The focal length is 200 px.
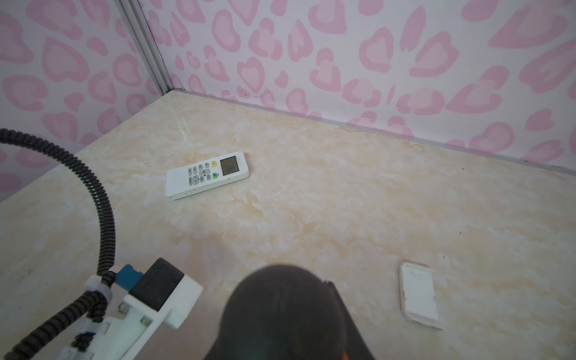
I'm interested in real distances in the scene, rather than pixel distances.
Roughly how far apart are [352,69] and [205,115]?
0.329 metres

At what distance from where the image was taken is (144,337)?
0.136 meters

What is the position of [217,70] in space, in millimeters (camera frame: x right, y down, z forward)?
(-172, -260, 505)

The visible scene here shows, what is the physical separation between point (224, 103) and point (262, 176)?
25.9 cm

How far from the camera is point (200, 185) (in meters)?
0.315

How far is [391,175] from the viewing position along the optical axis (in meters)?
0.333

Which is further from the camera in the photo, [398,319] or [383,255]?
[383,255]

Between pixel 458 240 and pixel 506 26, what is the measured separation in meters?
0.283

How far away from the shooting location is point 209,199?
1.035 feet

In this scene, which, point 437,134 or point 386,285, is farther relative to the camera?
point 437,134

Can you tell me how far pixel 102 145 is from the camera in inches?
16.20

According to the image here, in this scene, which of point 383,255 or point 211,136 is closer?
point 383,255

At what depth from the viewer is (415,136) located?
417mm

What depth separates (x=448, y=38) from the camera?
12.05 inches

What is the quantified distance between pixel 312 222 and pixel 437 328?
0.540 ft

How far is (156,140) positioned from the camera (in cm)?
41.6

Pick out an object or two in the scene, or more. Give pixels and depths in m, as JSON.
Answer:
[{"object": "white rounded-rectangle cover", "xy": [419, 294], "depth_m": 0.222}]

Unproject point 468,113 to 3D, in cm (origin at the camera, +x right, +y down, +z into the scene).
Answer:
(32.2, -11.3, 35.7)
